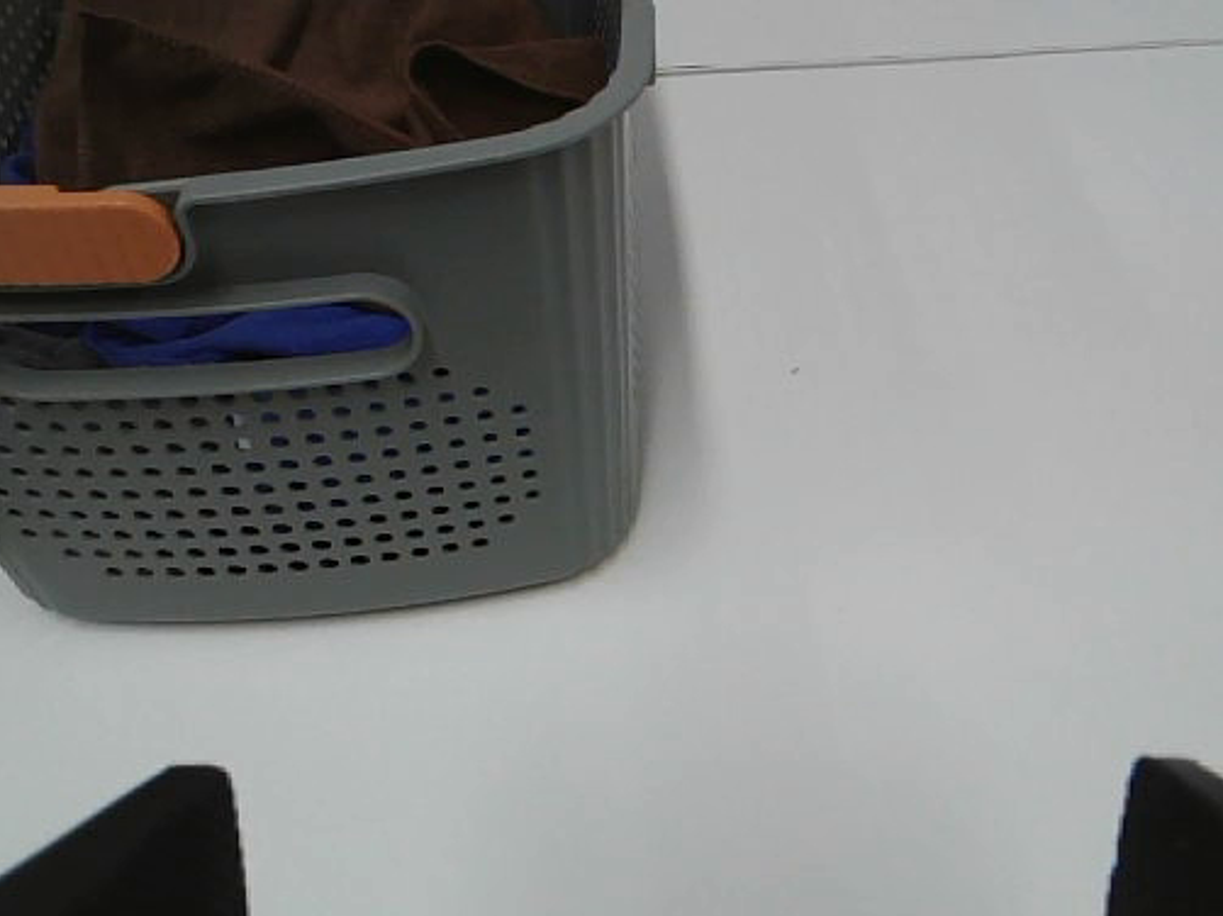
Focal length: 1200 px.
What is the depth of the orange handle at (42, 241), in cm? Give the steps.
Physical span ≈ 2.4 cm
Opposite edges: (42, 186), (42, 286)
Apparent span = 286 - 186 = 100 px
Depth = focal length × physical span / apparent span = 1200 × 2.4 / 100 = 28.8 cm
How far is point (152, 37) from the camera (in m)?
0.418
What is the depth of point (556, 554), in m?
0.433
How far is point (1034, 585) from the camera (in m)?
0.442
